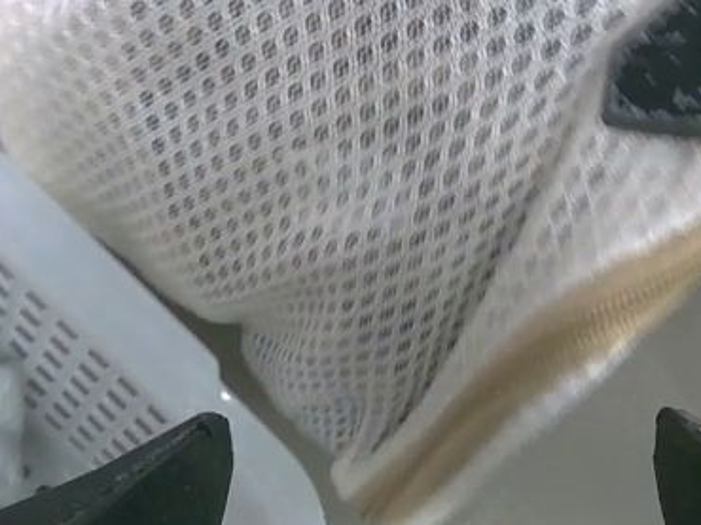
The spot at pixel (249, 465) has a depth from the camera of 0.187 m.
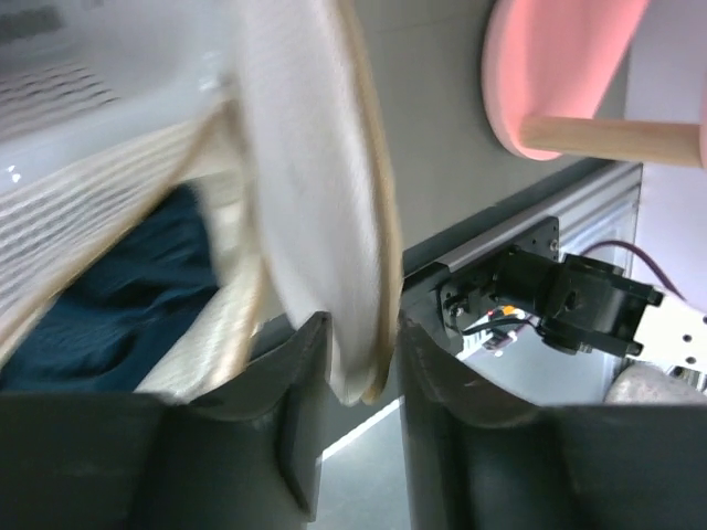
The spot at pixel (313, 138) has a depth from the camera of 0.142 m.
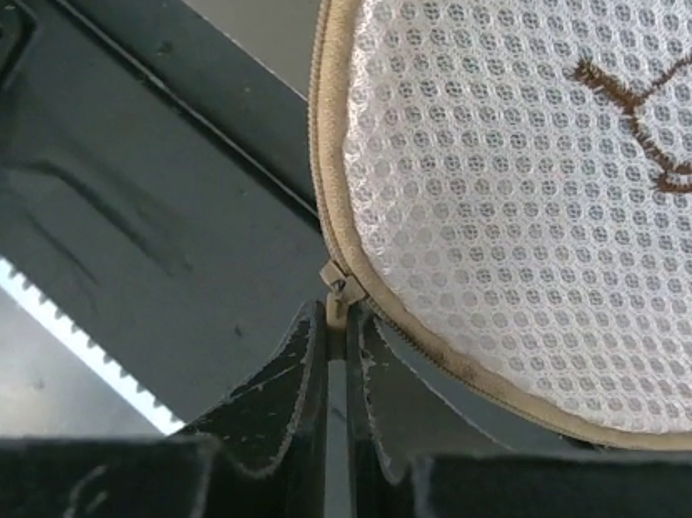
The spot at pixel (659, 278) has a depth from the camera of 0.135 m.
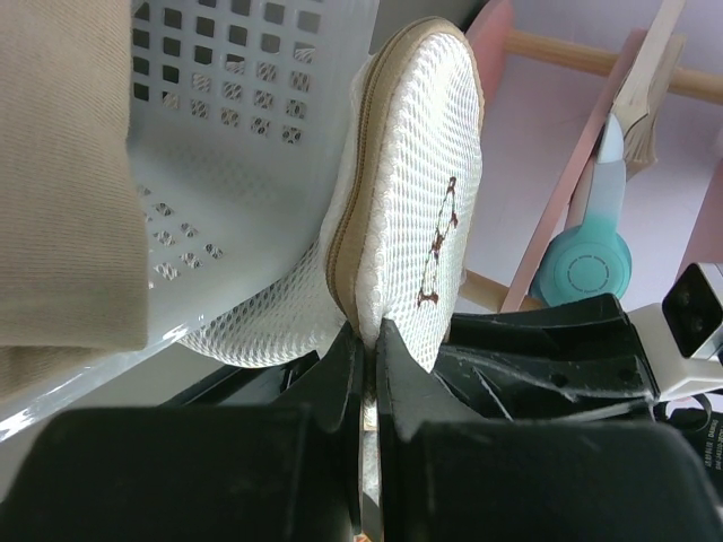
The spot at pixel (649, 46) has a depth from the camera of 0.436 m.
